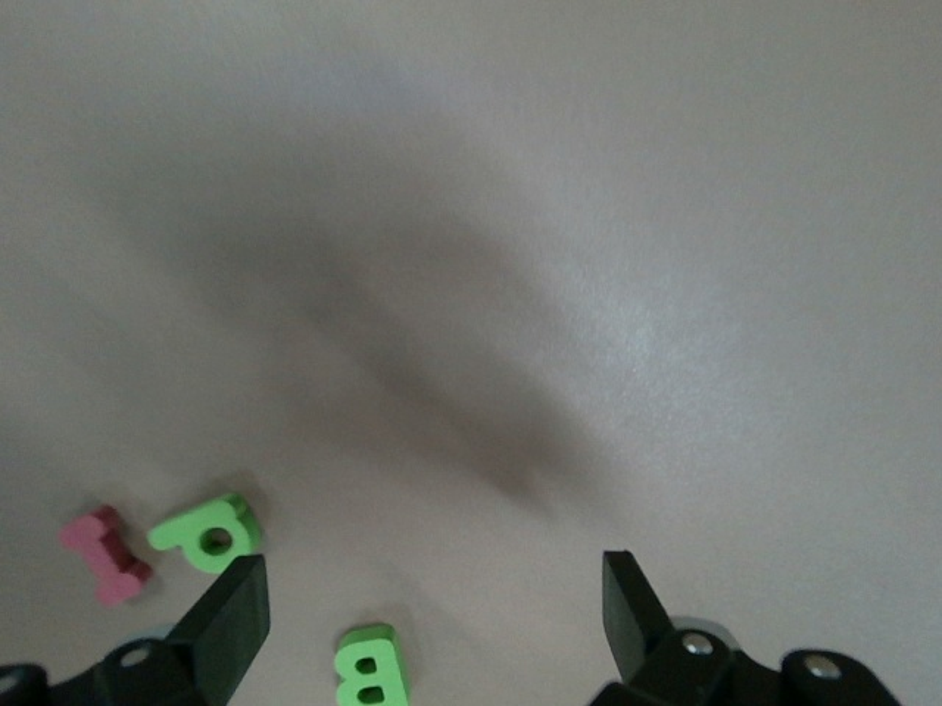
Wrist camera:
Is the red letter at column 105, row 556 within a radius of 2 inches around the gripper fingertips?
no
